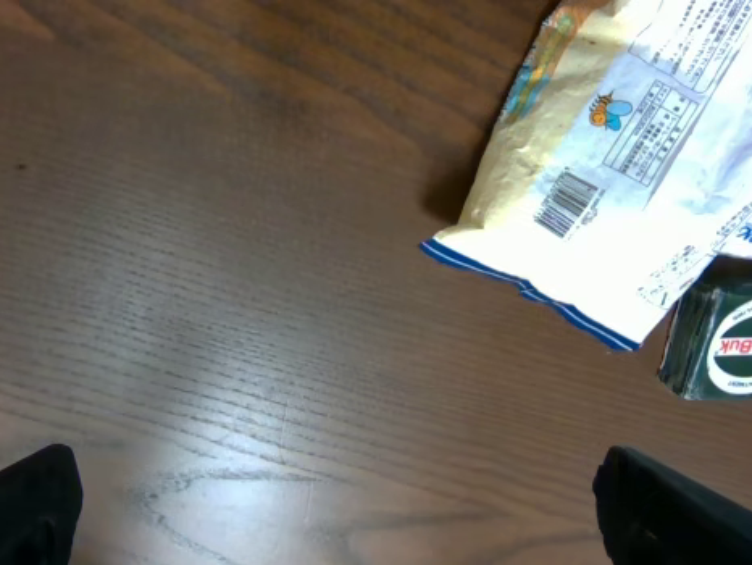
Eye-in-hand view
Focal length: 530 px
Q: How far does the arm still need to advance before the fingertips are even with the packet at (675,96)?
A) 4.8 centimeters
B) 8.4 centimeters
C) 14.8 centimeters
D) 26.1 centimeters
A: C)
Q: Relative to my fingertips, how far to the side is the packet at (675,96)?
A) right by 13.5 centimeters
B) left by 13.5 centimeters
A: A)
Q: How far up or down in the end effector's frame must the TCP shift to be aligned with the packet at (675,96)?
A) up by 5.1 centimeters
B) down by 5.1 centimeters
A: A)
